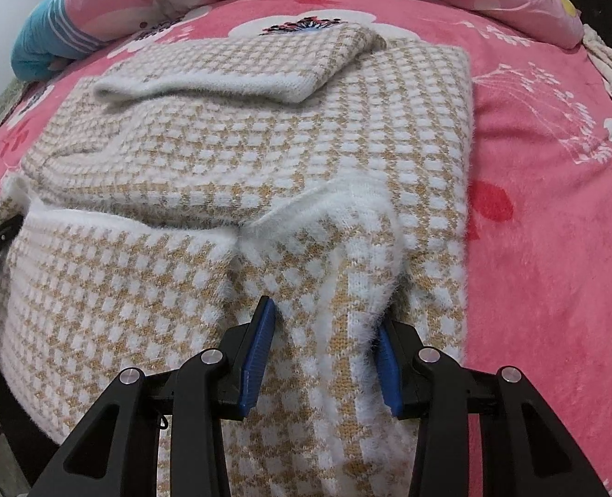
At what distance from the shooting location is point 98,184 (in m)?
0.134

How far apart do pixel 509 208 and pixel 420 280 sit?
0.093 metres

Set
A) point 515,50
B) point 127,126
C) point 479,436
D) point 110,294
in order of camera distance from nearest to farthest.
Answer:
point 479,436
point 110,294
point 127,126
point 515,50

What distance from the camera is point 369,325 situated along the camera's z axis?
91 millimetres

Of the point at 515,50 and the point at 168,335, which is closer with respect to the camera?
the point at 168,335

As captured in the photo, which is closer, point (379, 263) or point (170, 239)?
point (379, 263)

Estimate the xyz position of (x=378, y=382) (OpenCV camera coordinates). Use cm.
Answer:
(2.4, 4.6, 8.8)

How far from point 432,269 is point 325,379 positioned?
0.059 m

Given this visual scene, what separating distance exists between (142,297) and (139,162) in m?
0.079

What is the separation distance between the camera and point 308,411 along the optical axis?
3.94 inches

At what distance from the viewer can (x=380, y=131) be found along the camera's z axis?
0.440ft

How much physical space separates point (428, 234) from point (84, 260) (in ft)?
0.564

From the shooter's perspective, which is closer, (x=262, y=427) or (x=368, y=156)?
(x=262, y=427)

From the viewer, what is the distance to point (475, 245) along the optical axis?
0.435 feet

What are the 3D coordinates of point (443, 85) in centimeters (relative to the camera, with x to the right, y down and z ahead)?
(8.3, -9.9, 13.9)

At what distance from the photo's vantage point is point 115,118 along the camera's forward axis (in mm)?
186

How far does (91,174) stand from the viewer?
14.1 cm

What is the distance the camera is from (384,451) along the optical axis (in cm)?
7.8

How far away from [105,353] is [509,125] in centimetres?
30.0

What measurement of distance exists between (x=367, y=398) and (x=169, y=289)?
0.094 m

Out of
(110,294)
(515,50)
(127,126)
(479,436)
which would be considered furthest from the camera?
(515,50)

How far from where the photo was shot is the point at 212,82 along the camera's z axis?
158 mm

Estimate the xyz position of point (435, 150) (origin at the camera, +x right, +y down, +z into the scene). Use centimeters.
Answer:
(6.1, -4.6, 12.0)
